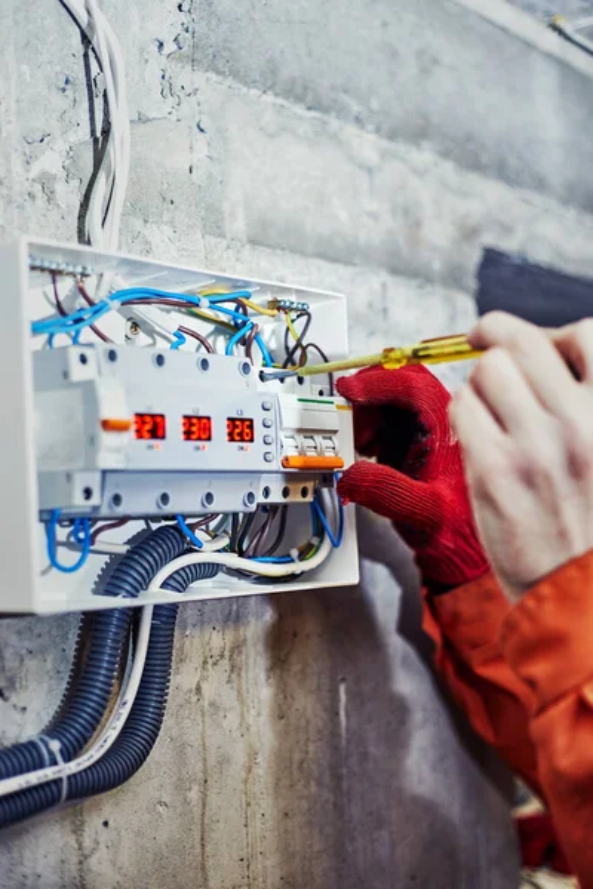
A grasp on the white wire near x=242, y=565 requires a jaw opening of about 0.3 inches.
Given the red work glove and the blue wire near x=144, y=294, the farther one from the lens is the red work glove.
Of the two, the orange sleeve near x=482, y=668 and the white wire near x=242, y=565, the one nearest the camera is the white wire.
